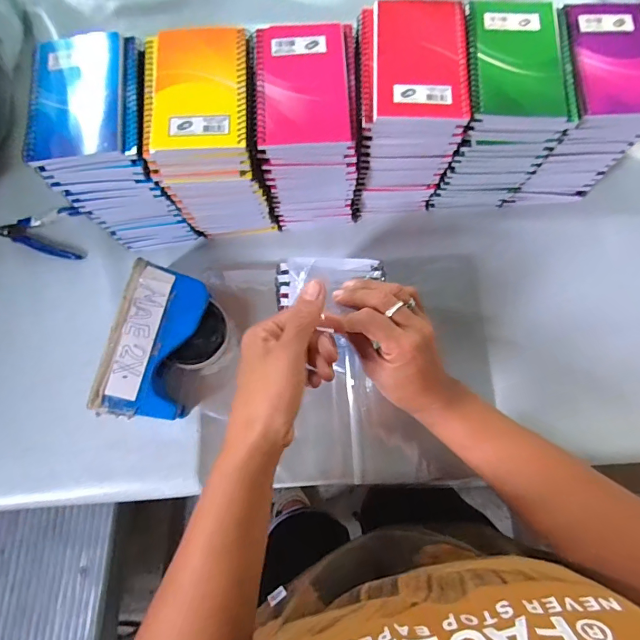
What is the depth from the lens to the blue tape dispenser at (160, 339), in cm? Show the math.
Edge pixels: (180, 273), (129, 418)
True size across the line of sight ≈ 16.8 cm
Size in pixels = sqrt((180 - 129)^2 + (418 - 273)^2) = 154 px
Focal length ≈ 410 px
Distance from the camera = focal length * true size / size in pixels = 410 * 16.8 / 154 = 44.7 cm
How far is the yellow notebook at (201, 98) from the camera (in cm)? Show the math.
Edge pixels: (195, 28), (195, 150)
True size across the line of sight ≈ 10.8 cm
Size in pixels = 150 - 28 = 122 px
Distance from the camera = focal length * true size / size in pixels = 410 * 10.8 / 122 = 36.3 cm
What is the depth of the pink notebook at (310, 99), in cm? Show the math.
Edge pixels: (288, 25), (288, 157)
True size across the line of sight ≈ 12.2 cm
Size in pixels = 157 - 25 = 132 px
Distance from the camera = focal length * true size / size in pixels = 410 * 12.2 / 132 = 37.9 cm
